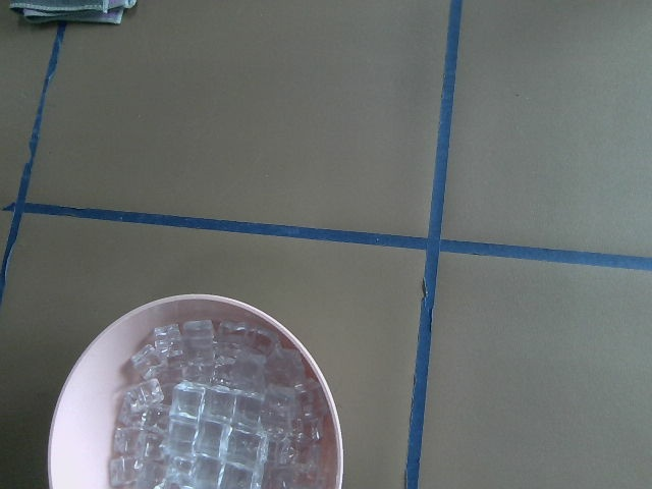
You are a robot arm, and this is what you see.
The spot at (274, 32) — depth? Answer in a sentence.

Seen from the camera, the spot at (274, 32) lies at a depth of 0.454 metres.

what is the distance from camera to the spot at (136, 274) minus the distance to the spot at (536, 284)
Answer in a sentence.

From the viewpoint, the spot at (136, 274) is farther than the spot at (536, 284) by approximately 0.061 metres.

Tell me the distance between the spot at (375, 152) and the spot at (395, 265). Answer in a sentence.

Measured point to point, the spot at (375, 152) and the spot at (395, 265) are 0.102 metres apart.

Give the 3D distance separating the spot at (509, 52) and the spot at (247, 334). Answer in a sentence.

The distance from the spot at (509, 52) to the spot at (247, 334) is 0.327 metres.

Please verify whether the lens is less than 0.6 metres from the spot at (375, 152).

Yes

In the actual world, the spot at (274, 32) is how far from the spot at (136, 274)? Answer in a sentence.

A straight line from the spot at (274, 32) to the spot at (136, 274) would be 0.265 metres long.

